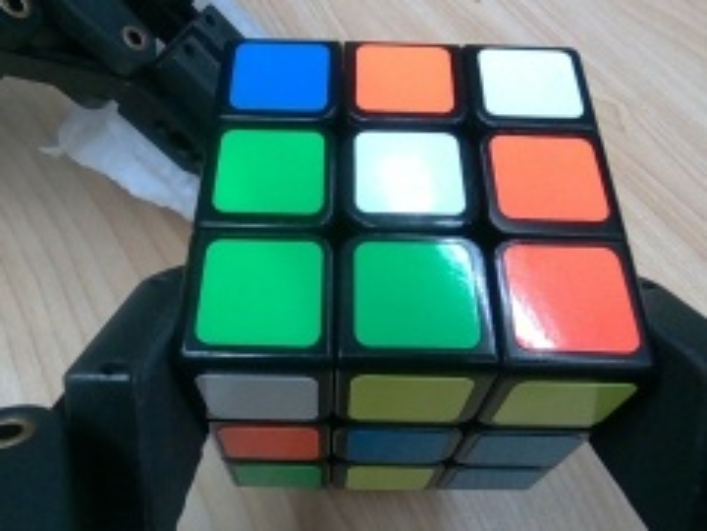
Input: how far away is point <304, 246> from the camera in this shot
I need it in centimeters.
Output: It's 7.2 cm away.
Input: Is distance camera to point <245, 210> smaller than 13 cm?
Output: Yep
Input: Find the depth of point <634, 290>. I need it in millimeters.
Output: Depth: 71 mm.
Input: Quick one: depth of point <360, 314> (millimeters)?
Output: Point <360, 314> sits about 67 mm away.
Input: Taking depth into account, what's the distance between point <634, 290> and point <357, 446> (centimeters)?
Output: They're about 4.0 cm apart.
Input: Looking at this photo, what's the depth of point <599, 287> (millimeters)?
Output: Close to 71 mm.
